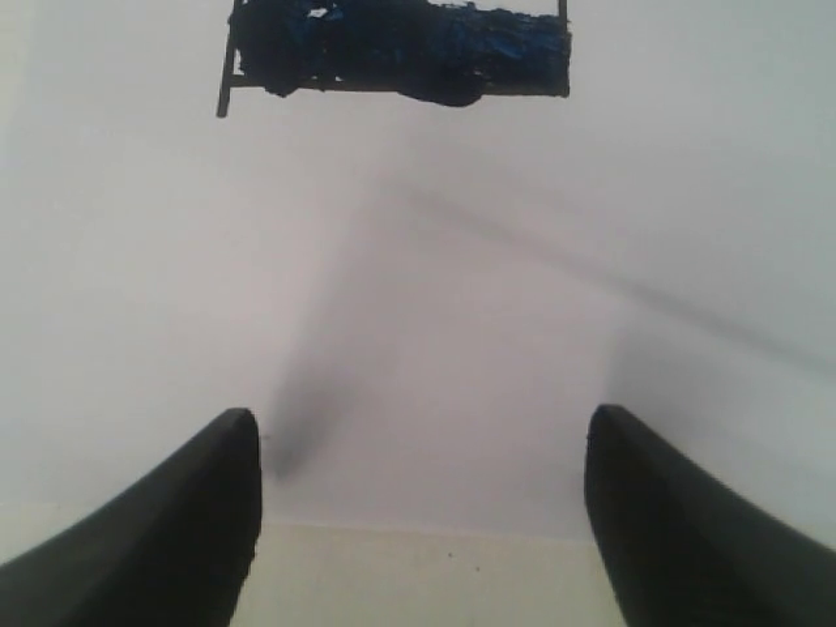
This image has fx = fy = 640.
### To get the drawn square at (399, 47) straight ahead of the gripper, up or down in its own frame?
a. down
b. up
b. up

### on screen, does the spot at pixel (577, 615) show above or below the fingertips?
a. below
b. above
a. below

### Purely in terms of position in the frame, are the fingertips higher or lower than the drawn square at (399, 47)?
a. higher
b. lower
b. lower

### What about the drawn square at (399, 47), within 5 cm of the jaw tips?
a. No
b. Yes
a. No

